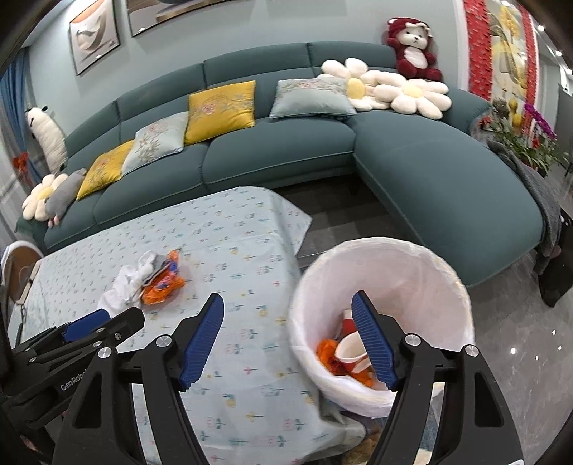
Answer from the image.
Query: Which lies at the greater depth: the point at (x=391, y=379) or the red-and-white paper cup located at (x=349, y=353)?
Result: the red-and-white paper cup located at (x=349, y=353)
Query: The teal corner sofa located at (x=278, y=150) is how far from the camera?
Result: 88.2 cm
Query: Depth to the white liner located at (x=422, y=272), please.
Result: 31.0 cm
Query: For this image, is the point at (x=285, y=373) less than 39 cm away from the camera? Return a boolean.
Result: true
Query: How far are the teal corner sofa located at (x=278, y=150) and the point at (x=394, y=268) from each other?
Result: 72.1 cm
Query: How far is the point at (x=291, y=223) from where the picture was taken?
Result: 57.6 cm
